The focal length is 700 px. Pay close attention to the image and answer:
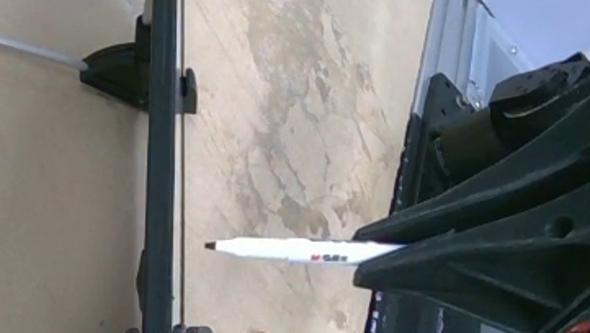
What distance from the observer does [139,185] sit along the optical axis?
15.17 inches

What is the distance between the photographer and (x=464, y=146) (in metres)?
0.58

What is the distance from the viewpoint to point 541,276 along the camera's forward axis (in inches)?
11.05

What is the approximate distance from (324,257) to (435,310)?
0.27 meters

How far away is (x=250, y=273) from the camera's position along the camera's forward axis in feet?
1.38

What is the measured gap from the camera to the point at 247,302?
15.99 inches

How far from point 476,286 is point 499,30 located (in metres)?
0.62

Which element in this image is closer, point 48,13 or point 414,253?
point 414,253

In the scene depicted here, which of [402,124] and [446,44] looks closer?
[402,124]

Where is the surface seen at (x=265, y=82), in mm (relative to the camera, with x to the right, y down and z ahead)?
(-22, -58, 502)

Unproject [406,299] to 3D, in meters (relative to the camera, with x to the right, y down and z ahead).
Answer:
(0.080, 0.098, 0.519)

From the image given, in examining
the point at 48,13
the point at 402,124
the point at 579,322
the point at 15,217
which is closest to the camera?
the point at 579,322

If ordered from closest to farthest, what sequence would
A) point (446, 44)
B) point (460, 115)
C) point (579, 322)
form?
point (579, 322), point (460, 115), point (446, 44)

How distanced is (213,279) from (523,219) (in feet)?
0.62

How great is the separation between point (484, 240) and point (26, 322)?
0.651ft

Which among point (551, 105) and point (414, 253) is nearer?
point (414, 253)

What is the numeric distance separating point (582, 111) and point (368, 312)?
0.834 ft

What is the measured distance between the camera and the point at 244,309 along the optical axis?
40.3 centimetres

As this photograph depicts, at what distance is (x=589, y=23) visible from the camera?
2.758 ft

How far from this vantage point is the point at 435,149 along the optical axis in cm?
62.5

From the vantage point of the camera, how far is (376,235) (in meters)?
0.29

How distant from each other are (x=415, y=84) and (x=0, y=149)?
0.43 m

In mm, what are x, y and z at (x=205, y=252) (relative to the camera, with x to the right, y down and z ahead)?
(-52, 49, 398)
